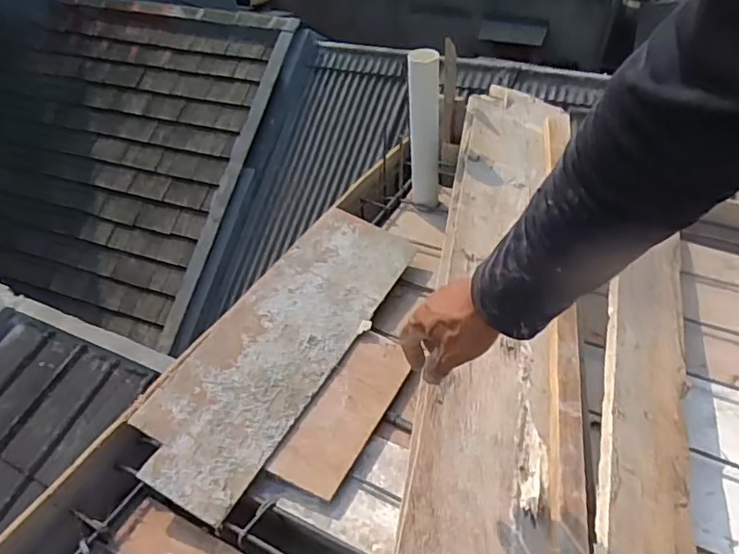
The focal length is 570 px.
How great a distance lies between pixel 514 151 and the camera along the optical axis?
3.964 feet

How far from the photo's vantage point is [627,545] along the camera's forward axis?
0.645m

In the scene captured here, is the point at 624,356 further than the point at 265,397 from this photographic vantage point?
No

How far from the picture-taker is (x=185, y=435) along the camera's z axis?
876mm

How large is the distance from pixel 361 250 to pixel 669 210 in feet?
2.766

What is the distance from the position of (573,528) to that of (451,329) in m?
0.297

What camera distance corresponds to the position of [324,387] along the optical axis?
37.80 inches

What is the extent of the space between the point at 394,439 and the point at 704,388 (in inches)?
20.80

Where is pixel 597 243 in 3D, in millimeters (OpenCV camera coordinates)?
(158, -23, 395)

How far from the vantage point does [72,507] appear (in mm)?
842

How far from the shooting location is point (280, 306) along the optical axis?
3.484ft

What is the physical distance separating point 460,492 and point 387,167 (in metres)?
0.932

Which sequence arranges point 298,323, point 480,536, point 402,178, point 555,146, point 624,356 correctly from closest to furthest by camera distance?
point 480,536 < point 624,356 < point 298,323 < point 555,146 < point 402,178

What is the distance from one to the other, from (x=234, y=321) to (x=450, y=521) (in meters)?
0.539

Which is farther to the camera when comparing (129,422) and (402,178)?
(402,178)

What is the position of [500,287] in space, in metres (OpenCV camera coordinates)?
(0.107, 0.009, 0.466)

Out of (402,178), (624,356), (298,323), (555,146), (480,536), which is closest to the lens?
(480,536)

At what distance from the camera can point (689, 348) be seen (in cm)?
101.7

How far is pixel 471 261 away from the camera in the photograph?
3.063ft

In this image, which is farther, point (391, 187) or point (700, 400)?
point (391, 187)

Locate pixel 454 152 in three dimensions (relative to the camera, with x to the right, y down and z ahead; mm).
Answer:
(216, -317, 1456)

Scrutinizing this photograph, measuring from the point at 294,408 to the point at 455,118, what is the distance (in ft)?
2.707

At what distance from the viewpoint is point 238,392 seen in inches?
36.72
